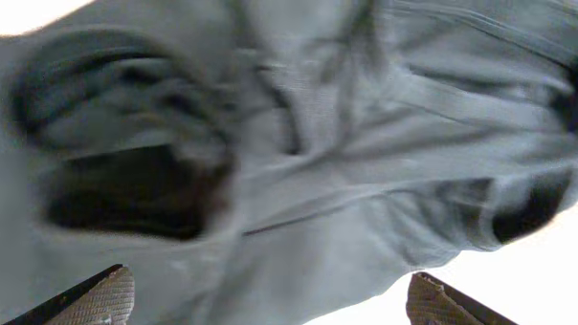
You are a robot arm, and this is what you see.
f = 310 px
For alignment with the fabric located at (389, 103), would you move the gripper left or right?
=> Right.
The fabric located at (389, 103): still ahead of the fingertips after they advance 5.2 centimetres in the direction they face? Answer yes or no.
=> Yes.
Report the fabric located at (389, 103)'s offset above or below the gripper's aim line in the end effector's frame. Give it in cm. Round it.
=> 3 centimetres up.
